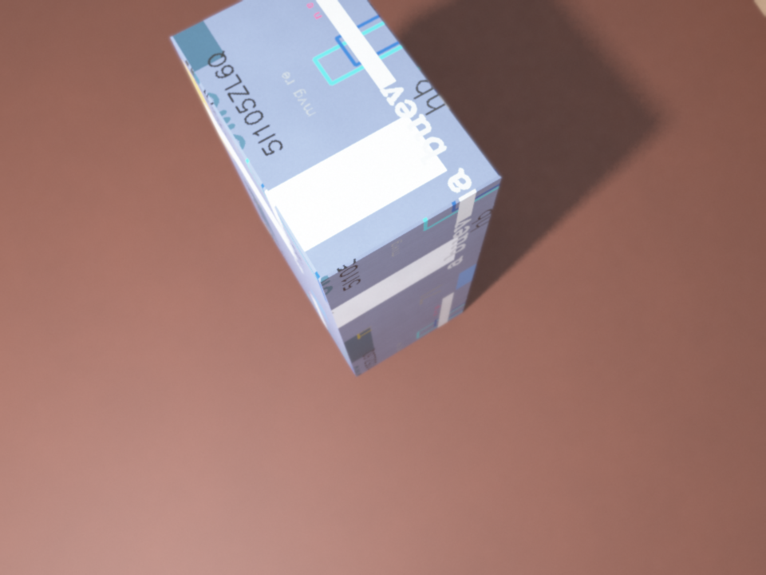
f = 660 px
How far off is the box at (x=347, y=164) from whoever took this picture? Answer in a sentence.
It's about 0.209 m away.

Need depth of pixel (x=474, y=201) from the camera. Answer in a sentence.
I'd estimate 0.212 m.

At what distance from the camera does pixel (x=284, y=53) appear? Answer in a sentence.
It's about 0.223 m away.

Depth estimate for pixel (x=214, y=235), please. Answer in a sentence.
That's 0.371 m.

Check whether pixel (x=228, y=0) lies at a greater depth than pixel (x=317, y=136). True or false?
true

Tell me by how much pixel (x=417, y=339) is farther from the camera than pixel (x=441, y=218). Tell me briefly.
by 0.138 m

